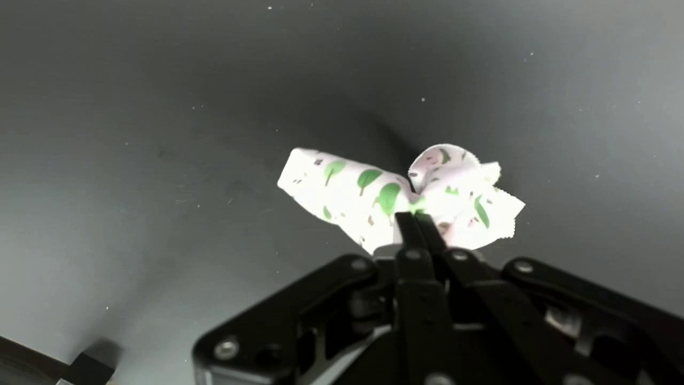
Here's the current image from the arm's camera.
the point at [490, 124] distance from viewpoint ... 29.5 cm
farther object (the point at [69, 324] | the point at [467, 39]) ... the point at [69, 324]
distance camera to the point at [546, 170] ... 30.8 cm
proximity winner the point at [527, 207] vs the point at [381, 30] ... the point at [381, 30]
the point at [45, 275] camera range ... 41.2 cm
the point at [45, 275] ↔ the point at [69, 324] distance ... 7.3 cm
